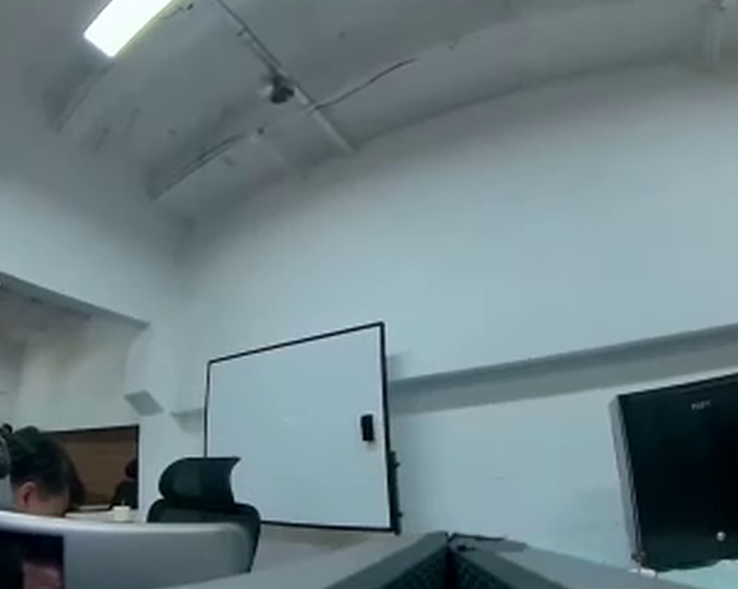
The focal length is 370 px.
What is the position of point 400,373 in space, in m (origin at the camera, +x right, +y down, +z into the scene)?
(0.141, 0.365, 1.675)

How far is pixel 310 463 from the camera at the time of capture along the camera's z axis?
5.164 ft

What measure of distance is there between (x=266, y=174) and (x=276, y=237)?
0.574 metres

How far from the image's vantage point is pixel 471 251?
1.716 metres

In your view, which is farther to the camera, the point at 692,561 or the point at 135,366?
the point at 135,366

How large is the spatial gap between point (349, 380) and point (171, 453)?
1.742m

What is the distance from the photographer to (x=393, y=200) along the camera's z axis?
2.095m

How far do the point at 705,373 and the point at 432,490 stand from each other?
1332 millimetres

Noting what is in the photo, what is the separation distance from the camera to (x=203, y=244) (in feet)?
9.924

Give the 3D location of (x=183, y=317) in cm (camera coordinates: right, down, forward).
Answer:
(-144.3, 14.9, 282.6)

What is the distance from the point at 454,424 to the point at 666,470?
3.386 ft

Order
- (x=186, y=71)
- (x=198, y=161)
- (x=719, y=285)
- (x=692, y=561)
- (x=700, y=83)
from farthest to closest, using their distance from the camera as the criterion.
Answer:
(x=198, y=161) → (x=186, y=71) → (x=700, y=83) → (x=719, y=285) → (x=692, y=561)

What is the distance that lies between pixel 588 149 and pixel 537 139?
0.906 feet

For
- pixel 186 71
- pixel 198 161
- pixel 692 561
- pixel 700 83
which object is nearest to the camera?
pixel 692 561

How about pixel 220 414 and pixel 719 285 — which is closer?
pixel 719 285

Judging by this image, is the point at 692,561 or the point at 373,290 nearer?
the point at 692,561

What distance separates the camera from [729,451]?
56.3cm

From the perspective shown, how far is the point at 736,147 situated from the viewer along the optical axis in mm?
1195

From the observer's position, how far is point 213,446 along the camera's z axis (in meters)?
1.947

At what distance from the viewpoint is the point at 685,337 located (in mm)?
1134

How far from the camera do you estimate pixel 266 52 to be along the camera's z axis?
183.6 cm

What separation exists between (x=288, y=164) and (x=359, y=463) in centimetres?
203.1

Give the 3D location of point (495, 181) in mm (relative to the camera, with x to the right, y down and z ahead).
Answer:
(625, -595, 1797)
